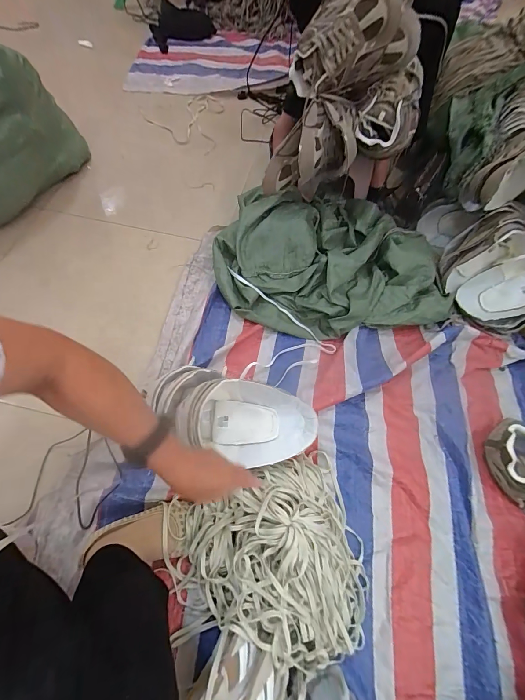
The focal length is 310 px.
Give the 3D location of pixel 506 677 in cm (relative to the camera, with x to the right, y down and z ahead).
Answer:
(42.6, 57.1, 53.3)

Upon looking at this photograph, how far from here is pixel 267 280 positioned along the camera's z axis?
2.760 feet

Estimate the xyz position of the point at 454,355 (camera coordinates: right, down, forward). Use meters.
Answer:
(0.504, 0.013, 0.800)

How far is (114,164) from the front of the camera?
1150 millimetres

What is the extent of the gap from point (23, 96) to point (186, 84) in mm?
823

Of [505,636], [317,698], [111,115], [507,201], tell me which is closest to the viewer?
[317,698]

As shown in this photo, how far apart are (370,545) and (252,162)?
119.5cm

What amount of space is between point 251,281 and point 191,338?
22.4 cm

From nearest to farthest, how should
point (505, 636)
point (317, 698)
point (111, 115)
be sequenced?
point (317, 698) < point (505, 636) < point (111, 115)

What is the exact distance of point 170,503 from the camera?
23.78 inches

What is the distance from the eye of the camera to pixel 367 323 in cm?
80.7

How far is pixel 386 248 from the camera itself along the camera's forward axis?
2.835ft

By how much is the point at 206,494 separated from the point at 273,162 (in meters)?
0.709

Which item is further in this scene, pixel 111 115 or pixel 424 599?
pixel 111 115

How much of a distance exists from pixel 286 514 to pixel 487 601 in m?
0.432

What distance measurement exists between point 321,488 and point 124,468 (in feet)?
1.367

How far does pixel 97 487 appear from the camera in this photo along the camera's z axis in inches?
24.27

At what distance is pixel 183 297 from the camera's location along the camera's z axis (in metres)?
0.856

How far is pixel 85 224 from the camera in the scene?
0.995 meters

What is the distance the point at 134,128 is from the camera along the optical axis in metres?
1.227

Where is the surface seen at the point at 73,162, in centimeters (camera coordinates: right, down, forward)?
(-65.7, -65.3, 106.2)

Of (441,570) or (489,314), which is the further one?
(489,314)
